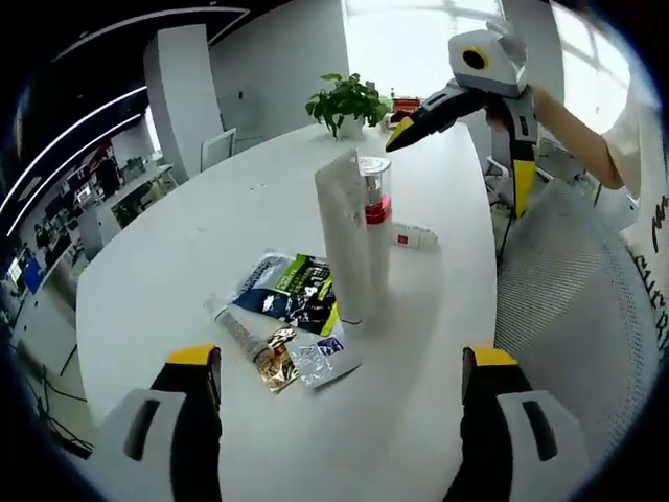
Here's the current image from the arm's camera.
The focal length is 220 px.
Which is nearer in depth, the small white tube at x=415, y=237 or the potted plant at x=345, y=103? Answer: The small white tube.
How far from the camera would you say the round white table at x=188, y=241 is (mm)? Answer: 427 mm.
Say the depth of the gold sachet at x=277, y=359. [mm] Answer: 216 mm.
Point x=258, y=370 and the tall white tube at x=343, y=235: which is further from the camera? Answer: Point x=258, y=370.
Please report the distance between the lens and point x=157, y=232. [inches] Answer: 19.4 in.
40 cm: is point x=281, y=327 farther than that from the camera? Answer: No.
